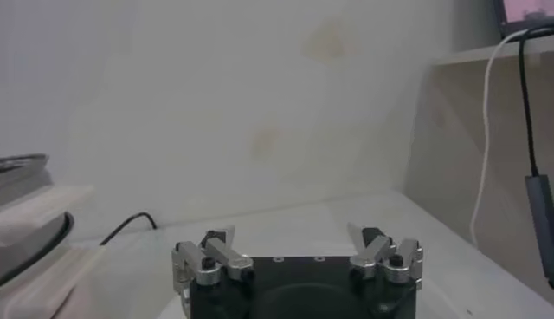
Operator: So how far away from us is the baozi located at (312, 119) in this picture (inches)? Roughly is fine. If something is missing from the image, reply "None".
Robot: None
